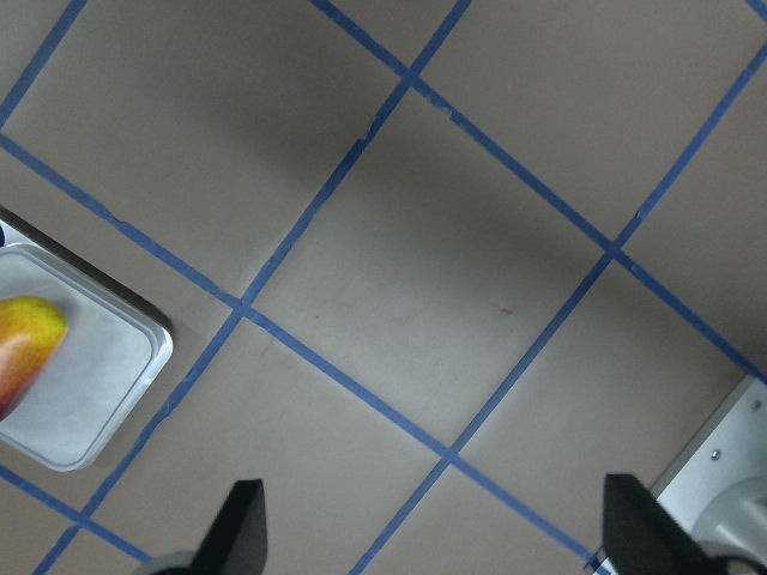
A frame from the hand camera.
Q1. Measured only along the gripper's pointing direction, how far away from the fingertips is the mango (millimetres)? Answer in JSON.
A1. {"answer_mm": 231}

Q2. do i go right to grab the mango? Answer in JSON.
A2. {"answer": false}

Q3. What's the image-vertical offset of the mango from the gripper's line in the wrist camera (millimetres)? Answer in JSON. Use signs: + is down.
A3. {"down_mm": -5}

